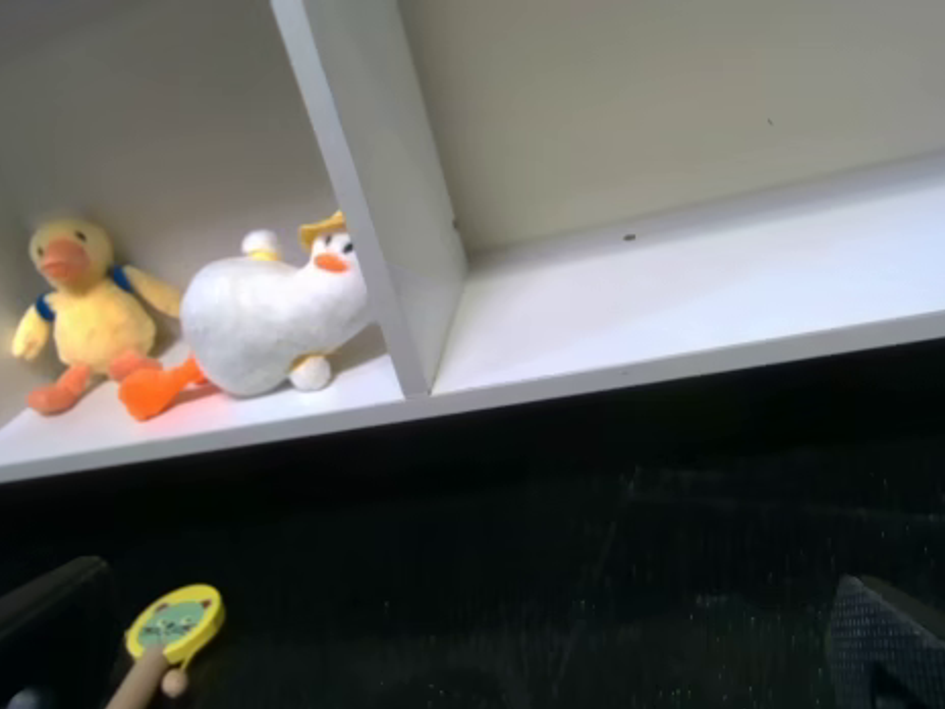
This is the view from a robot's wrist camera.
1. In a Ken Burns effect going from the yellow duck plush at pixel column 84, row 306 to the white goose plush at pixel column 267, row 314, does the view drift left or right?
Right.
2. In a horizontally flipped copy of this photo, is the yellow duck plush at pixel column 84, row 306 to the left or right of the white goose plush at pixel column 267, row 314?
Right.
